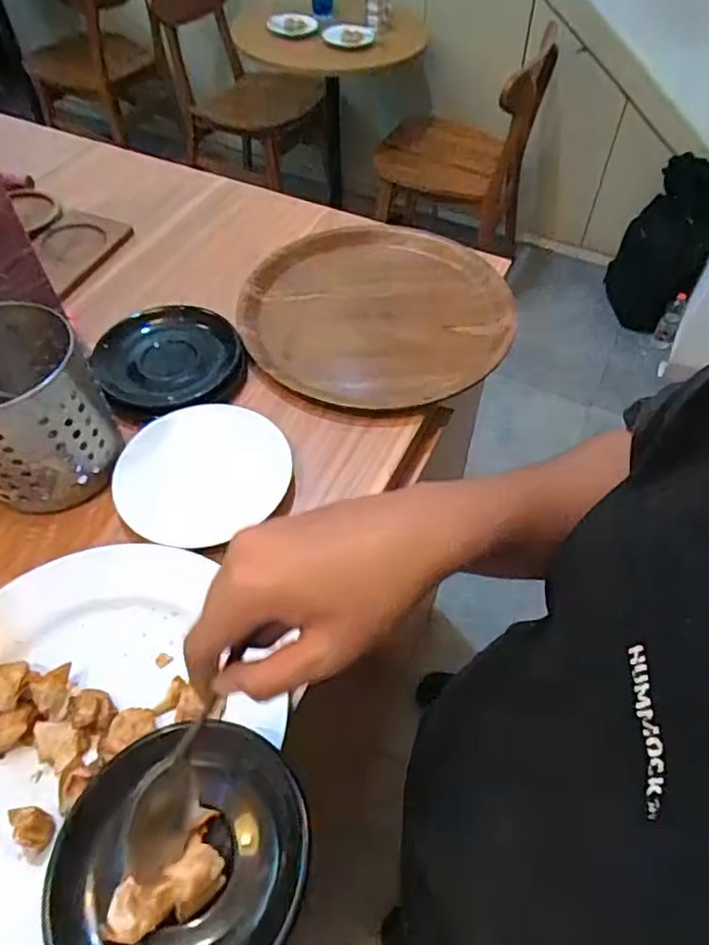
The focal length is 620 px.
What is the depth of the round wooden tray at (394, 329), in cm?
68.4
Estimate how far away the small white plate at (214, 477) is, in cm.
53.6
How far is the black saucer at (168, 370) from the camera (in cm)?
61.0
